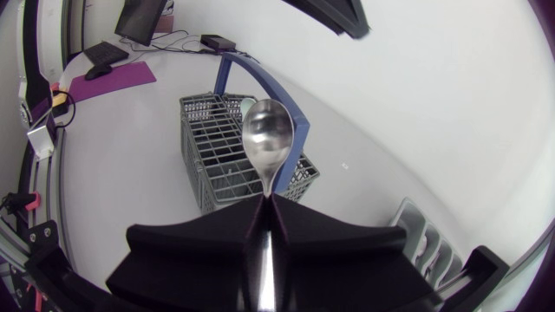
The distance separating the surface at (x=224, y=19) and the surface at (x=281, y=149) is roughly 1349 mm.
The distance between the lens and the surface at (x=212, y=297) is 30 mm.
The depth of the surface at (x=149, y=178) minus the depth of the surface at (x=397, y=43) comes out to -199 mm.
